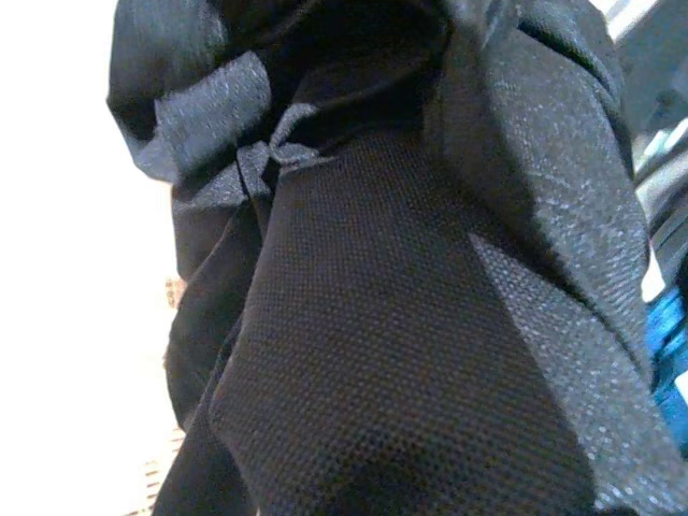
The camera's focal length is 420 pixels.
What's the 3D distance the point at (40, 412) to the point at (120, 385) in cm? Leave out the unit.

3.1

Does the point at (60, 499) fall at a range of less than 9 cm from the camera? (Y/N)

N

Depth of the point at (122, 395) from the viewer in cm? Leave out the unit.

18.7

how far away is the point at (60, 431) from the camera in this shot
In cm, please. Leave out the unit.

17.6

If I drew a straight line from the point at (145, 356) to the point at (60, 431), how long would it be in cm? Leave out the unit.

4.4

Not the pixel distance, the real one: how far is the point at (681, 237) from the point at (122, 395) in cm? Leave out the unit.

34.0

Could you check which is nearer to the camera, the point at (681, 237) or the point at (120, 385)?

point at (120, 385)

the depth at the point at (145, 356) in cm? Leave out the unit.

19.2

